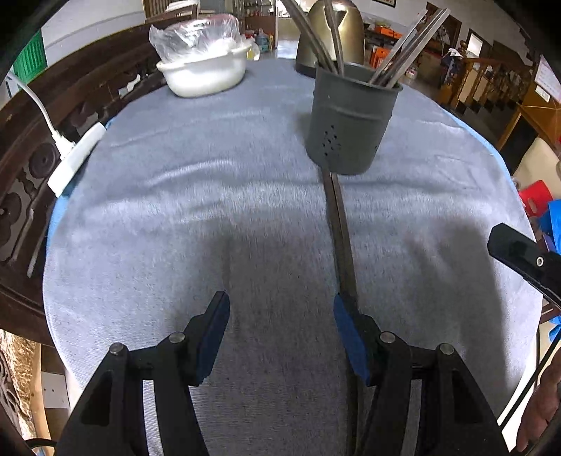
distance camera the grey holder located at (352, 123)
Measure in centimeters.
15.6 centimeters

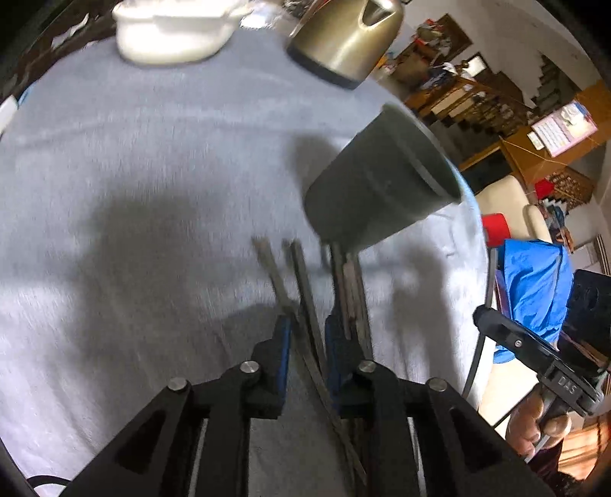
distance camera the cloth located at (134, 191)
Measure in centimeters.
12.0 centimeters

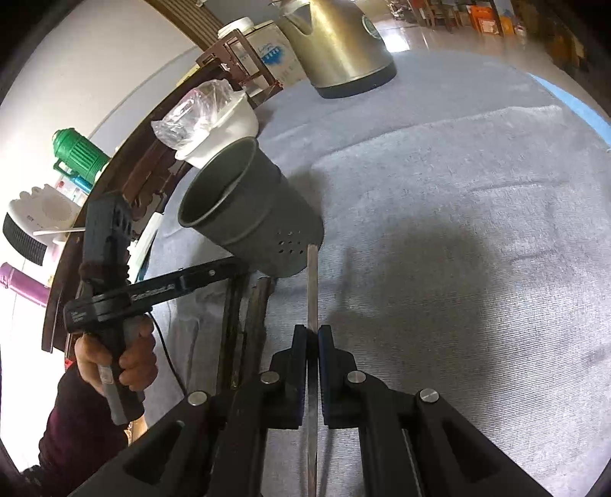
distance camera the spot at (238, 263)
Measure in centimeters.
20.6 centimeters

